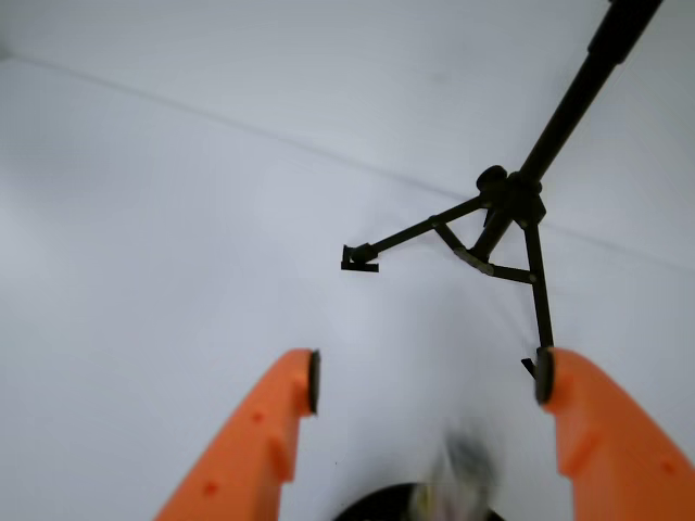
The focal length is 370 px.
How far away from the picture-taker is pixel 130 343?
0.831ft

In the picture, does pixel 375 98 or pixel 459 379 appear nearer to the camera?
pixel 459 379

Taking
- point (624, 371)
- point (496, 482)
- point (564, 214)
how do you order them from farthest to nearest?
point (564, 214)
point (624, 371)
point (496, 482)

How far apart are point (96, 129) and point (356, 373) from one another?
35.9 centimetres

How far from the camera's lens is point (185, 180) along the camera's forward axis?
0.35m

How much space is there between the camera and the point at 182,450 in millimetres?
217

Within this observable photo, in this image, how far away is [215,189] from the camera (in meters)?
0.34

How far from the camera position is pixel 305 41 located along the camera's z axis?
32.0 centimetres

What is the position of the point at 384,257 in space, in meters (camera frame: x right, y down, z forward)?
(0.022, -0.008, 0.321)

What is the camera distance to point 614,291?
0.33m

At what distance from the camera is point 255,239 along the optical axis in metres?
0.32

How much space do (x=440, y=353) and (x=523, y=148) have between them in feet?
0.64

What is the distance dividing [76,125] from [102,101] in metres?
0.04

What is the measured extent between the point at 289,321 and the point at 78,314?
147mm

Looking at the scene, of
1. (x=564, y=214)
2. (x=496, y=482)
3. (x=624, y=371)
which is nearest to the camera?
(x=496, y=482)

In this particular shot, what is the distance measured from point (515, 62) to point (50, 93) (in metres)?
0.47

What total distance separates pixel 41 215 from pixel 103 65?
0.20 metres

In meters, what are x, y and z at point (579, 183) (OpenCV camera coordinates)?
(0.195, -0.074, 0.330)

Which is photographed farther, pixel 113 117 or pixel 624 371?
pixel 113 117

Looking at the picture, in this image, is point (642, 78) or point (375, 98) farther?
point (375, 98)

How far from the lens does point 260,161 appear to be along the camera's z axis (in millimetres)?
373

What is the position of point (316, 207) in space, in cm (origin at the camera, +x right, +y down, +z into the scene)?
(-4.0, -5.5, 34.5)

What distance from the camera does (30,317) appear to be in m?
0.26
